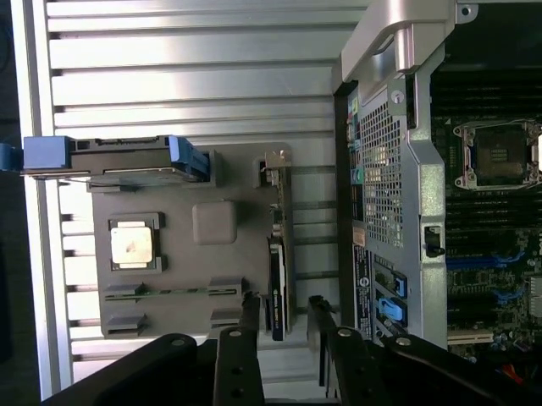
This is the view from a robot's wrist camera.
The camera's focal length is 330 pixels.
Prompt: Order the gpu at pixel x=279, y=280 and pixel x=105, y=228 by distance to the camera: which is closest?
Response: the gpu at pixel x=279, y=280

Prompt: Is pixel x=16, y=335 at less than 3000 mm from the camera?
Response: yes

Prompt: How far away from the viewer does pixel x=163, y=253 sit (mm)? Roughly is fine.
Response: about 365 mm

Prompt: Would you say pixel x=508, y=33 is behind pixel x=305, y=340, depth-wise, from the camera's view?
Response: no

Prompt: Ranking pixel x=443, y=134 and pixel x=24, y=140 by distance from the camera, which comes out farther?
Response: pixel x=443, y=134

Prompt: How far is the gpu at pixel x=279, y=280 from pixel x=163, y=253 (mm)? Roughly is fine.
Response: about 144 mm

